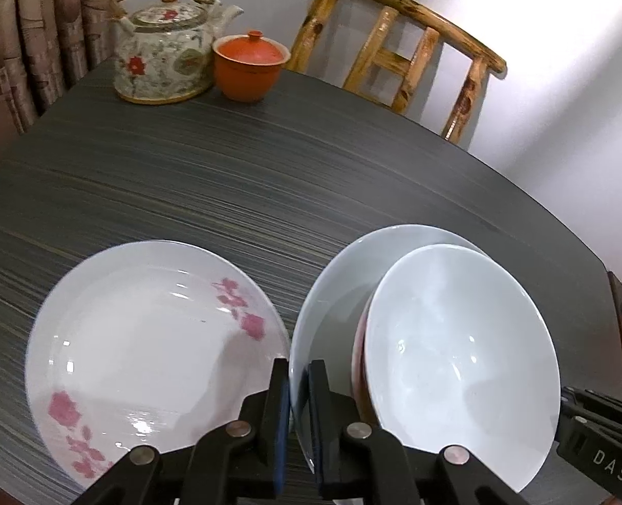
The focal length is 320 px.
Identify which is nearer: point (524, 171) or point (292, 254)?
point (292, 254)

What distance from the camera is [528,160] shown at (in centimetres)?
64.0

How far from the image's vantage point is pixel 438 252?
13.1cm

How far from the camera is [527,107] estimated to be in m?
0.53

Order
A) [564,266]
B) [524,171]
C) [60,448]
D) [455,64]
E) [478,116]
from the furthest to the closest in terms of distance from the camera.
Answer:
[524,171]
[478,116]
[455,64]
[564,266]
[60,448]

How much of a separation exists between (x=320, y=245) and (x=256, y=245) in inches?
2.34

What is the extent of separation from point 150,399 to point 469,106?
65.5cm

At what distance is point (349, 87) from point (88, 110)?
45.5 cm

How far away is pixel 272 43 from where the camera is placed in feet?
1.05

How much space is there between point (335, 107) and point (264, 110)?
0.355 feet

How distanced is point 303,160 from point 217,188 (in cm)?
10.2

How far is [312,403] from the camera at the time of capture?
8.9 centimetres

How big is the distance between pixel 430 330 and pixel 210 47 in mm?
366

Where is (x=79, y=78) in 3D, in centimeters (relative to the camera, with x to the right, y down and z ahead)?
(-58.4, -47.2, 55.1)

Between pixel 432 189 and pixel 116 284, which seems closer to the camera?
pixel 116 284

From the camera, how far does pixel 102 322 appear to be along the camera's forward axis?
0.17 m

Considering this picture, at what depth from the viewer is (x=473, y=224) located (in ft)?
1.27

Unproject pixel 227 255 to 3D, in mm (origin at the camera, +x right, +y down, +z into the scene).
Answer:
(-69, 2, 252)

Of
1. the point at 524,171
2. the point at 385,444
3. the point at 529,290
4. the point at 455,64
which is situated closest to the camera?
the point at 385,444

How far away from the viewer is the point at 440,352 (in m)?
0.14

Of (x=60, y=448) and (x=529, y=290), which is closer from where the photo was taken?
(x=60, y=448)

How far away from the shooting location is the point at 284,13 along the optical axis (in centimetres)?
51.6

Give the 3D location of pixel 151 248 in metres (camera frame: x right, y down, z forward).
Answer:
(-0.106, -0.004, 0.190)
